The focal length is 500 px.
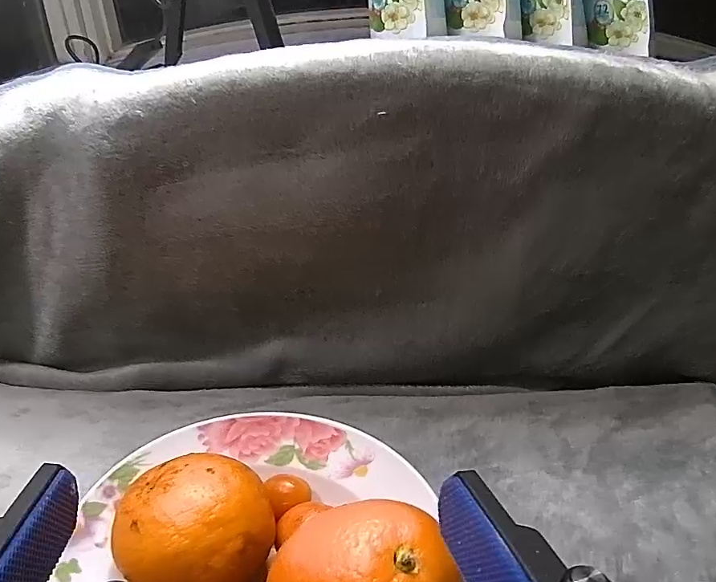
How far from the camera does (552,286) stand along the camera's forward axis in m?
0.26

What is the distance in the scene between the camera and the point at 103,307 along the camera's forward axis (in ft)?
0.92

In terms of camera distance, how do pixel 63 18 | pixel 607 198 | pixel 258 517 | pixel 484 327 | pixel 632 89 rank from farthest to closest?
pixel 63 18, pixel 484 327, pixel 607 198, pixel 632 89, pixel 258 517

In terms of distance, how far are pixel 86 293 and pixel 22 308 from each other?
8.2 cm

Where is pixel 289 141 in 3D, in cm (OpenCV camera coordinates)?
(-3.1, -7.2, 22.9)

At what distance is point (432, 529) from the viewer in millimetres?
132

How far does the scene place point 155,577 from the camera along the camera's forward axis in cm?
14.9

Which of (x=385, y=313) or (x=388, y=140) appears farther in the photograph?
(x=385, y=313)

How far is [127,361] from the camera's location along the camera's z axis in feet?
1.02

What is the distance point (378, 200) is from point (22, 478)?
0.27m

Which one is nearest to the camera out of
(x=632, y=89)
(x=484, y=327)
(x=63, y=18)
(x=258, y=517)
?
(x=258, y=517)

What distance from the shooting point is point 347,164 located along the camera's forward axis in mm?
234

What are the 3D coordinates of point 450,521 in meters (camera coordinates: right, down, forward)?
(0.024, 0.054, 0.109)

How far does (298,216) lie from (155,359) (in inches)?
5.83

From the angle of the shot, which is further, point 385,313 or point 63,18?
point 63,18

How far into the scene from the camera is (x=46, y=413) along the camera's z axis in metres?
0.28

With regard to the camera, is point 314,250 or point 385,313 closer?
point 314,250

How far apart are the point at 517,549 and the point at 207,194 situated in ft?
0.70

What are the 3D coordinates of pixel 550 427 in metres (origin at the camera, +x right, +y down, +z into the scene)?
(0.114, 0.075, 0.264)

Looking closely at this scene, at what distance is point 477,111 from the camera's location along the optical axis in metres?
0.22

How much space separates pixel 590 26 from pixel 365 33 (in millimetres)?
604

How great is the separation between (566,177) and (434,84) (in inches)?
3.10

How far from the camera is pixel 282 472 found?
23.2cm
